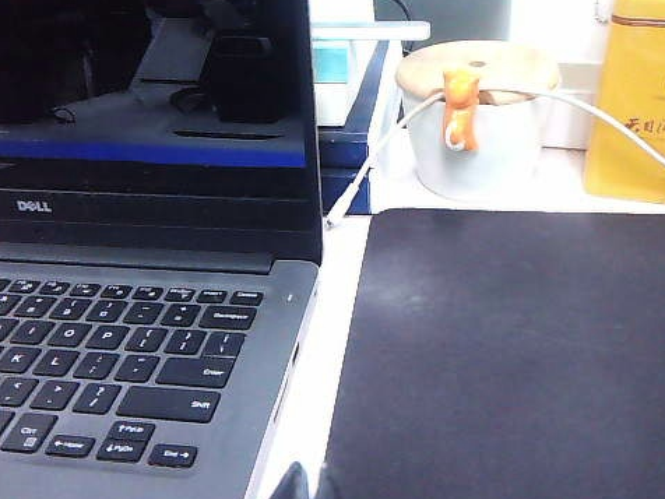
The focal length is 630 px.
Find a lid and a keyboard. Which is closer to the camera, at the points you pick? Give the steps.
Lid: at (502, 63), depth ≈ 40.8 cm
Keyboard: at (30, 361), depth ≈ 28.5 cm
Depths: 28.5 < 40.8
Closer: keyboard
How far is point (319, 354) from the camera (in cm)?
30.9
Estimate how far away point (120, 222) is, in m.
0.347
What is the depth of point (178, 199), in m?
0.335
